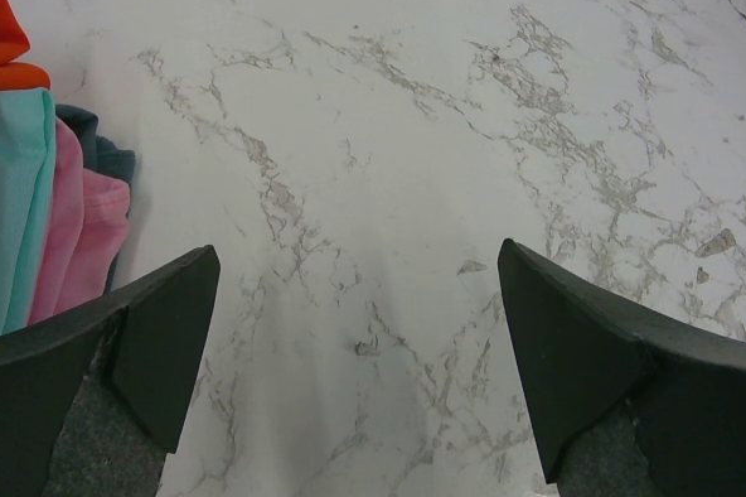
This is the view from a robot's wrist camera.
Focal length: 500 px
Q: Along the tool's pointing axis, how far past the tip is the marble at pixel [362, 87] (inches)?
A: 5.9
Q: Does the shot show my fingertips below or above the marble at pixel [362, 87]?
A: below
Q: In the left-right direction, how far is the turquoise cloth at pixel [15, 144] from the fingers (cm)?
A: 12.0 to the left
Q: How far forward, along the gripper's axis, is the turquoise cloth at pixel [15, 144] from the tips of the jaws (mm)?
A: 42
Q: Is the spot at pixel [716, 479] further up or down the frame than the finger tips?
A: down
